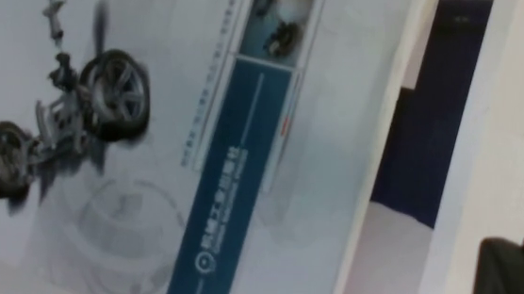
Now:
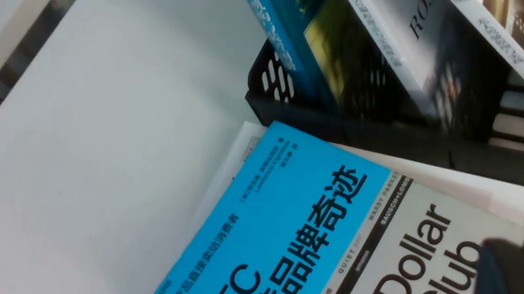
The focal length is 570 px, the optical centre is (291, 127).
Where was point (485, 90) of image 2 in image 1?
out of view
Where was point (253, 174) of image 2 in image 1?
out of view
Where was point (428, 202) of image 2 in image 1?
out of view
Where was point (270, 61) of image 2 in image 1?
out of view
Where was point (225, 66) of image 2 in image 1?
out of view
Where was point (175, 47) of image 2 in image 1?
out of view
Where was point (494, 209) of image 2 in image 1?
out of view
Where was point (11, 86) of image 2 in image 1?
out of view
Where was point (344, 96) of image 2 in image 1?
out of view
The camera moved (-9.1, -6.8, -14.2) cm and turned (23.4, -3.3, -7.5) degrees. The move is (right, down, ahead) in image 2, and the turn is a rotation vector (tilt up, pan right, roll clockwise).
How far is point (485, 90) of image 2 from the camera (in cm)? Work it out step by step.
Same point in image 1: out of view, so can't triangulate
Estimated depth ≈ 46.9 cm
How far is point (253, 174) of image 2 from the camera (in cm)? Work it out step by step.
Same point in image 1: out of view, so can't triangulate
Estimated depth ≈ 45.2 cm
